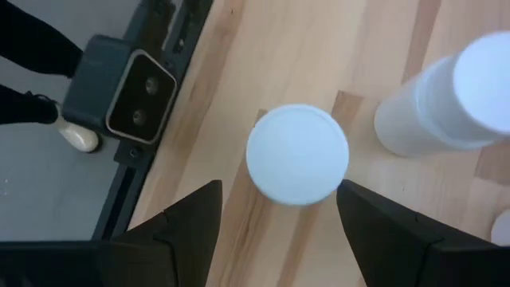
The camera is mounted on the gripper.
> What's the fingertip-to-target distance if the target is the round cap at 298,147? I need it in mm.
The separation between the fingertips and the round cap at 298,147 measures 27 millimetres.
